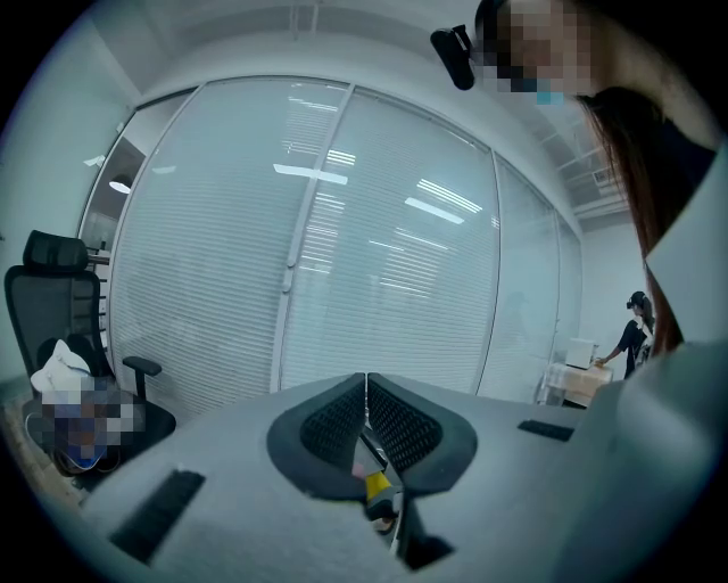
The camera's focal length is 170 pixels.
What's the distance from my viewpoint to the spot at (x=437, y=136)?
Answer:
Around 0.799 m.
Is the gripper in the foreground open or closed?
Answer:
Closed, with fingertips together
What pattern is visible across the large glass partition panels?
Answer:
The glass partition panels display a pattern of fine horizontal lines.
Where along the depth axis is the blinds at (x=341, y=228), counting from the camera?
Answer:
About 0.675 m from the camera.
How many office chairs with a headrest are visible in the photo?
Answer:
One office chair
